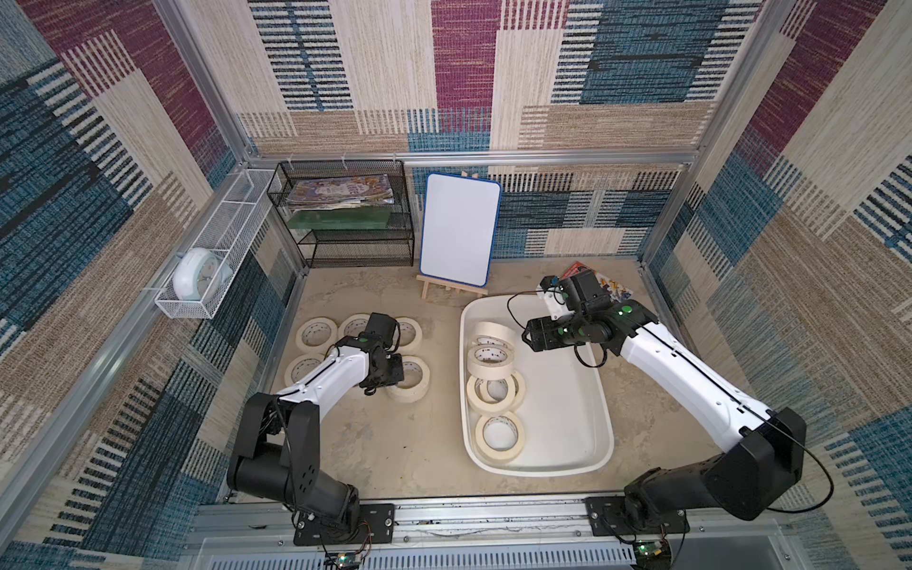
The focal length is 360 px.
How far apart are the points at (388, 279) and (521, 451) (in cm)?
67.1
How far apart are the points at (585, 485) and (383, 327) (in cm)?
56.7
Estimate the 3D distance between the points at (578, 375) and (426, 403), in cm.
39.9
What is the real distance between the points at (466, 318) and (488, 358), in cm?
12.5
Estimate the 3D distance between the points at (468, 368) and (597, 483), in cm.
38.4
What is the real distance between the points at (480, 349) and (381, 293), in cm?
40.8
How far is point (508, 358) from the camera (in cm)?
88.6
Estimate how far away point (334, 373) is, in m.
0.558
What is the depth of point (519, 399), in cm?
88.8
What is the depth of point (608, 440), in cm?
77.2
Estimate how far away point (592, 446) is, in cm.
83.4
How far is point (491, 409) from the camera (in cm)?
83.5
